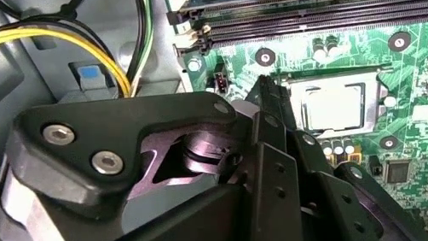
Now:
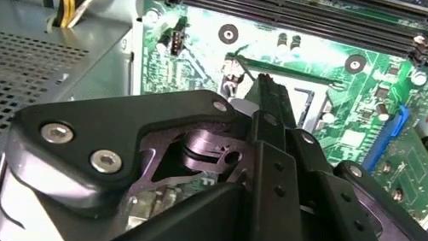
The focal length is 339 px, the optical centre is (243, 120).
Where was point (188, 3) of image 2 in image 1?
[220, 45]
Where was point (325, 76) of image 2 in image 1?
[372, 63]
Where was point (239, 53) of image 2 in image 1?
[280, 70]
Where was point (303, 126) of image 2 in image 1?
[367, 117]
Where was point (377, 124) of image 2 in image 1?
out of view
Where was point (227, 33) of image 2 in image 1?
[263, 57]
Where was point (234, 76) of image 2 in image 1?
hidden
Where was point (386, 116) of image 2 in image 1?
out of view
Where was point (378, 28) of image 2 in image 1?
[410, 0]
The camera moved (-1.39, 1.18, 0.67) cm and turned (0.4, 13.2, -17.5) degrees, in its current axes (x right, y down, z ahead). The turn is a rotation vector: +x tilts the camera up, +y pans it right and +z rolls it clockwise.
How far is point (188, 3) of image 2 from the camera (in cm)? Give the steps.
Match in image 1: (220, 45)
Lens distortion: small
Without the rotation = (220, 45) rotated by (-0.4, -13.2, 17.5) degrees = (165, 29)
Shift in y = 29 - 3 = 26 px
Pixels from centre = 29 - 120 = -91 px
Depth = (focal length · move down - pixels from centre · move ahead) / shift = (339 · 1.18 - (-91) · 0.67) / 26 = (400.02 - (-60.97)) / 26 = 460.99 / 26 = 17.7 cm
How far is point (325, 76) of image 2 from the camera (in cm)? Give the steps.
Match in image 1: (372, 63)
Lens distortion: small
Without the rotation = (372, 63) rotated by (-0.4, -13.2, 17.5) degrees = (299, 96)
Shift in x = 299 - 325 = -26 px
Pixels from centre = 299 - 243 = 56 px
Depth = (focal length · move right - pixels from centre · move ahead) / shift = (339 · (-1.39) - 56 · 0.67) / (-26) = (-471.21 - 37.52) / (-26) = -508.73 / (-26) = 19.6 cm
